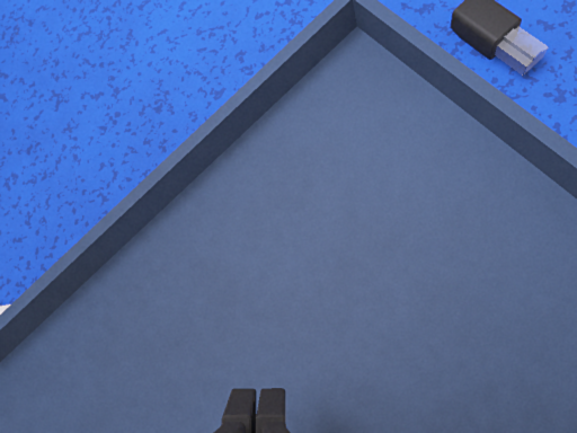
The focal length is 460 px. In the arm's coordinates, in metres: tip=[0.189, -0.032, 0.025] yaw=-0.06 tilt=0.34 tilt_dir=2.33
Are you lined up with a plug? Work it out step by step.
Plug: at (496, 34)
Spot straight below the gripper: (298, 399)
Gap right in the picture ≈ 0.086 m
Gap up in the picture ≈ 0.140 m
Picture right, in the arm's axes = (cos(yaw), sin(yaw)) = (cos(-0.06), sin(-0.06)) = (0.998, -0.060)
Picture up, in the arm's axes = (-sin(yaw), cos(yaw)) = (0.060, 0.998)
Move = gap right × picture right + gap up × picture up = 0.086 × (0.998, -0.060) + 0.140 × (0.060, 0.998) = (0.094, 0.135) m
Target = tip + move = (0.189, -0.032) + (0.094, 0.135) = (0.283, 0.103) m
Distance to move = √(0.094² + 0.135²) = 0.165 m
Lined up (within 0.02 m)? 0.165 ≥ 0.02, so no
